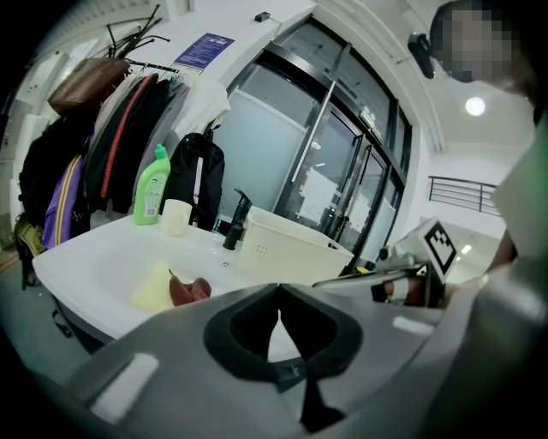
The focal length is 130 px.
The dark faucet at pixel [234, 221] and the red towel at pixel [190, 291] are 0.24 m apart.
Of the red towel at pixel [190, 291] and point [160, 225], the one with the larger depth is point [160, 225].
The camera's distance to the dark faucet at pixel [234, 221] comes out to 0.42 m.
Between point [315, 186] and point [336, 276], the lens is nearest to point [336, 276].
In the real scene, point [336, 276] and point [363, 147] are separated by 1.99 m, point to point.
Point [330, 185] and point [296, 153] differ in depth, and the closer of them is point [296, 153].
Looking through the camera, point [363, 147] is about 1.55 m away.
